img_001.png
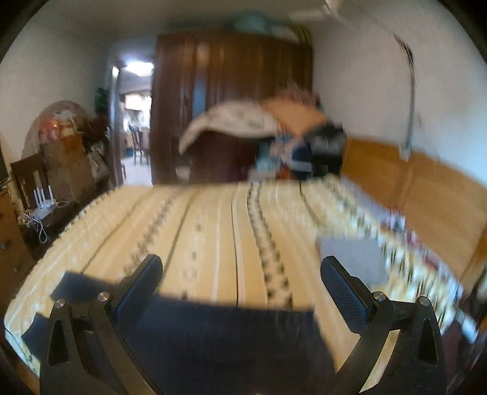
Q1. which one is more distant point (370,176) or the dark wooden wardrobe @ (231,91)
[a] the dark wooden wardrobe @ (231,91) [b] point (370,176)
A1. [a] the dark wooden wardrobe @ (231,91)

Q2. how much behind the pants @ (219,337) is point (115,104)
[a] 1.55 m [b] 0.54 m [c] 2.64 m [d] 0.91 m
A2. [a] 1.55 m

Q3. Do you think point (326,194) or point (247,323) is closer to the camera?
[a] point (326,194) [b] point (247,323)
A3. [b] point (247,323)

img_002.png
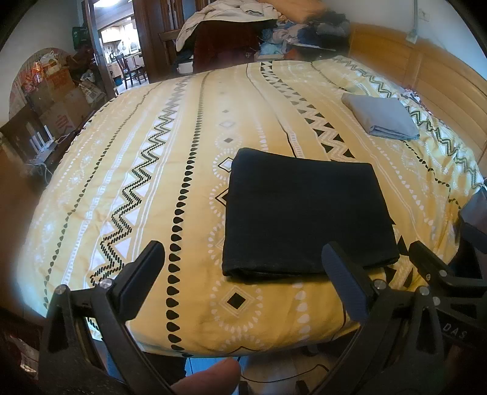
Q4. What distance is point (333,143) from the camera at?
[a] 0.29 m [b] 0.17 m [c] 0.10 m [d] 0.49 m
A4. [d] 0.49 m

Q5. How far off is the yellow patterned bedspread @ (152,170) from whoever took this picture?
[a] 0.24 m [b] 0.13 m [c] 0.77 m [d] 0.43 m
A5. [d] 0.43 m

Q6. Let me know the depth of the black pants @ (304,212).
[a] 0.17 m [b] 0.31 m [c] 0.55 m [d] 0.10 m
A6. [b] 0.31 m

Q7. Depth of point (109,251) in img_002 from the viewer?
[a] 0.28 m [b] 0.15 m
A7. [a] 0.28 m

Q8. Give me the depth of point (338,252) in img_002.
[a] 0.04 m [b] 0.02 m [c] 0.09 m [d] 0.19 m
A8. [c] 0.09 m

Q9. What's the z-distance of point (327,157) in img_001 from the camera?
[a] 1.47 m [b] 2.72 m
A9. [a] 1.47 m

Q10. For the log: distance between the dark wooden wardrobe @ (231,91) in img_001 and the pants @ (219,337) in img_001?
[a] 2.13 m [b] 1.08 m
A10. [a] 2.13 m

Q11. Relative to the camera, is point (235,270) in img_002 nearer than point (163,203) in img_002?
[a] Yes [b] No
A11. [a] Yes

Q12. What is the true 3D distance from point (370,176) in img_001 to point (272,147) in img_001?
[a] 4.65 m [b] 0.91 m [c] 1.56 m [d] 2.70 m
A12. [b] 0.91 m

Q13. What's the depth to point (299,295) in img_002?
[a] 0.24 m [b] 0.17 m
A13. [a] 0.24 m

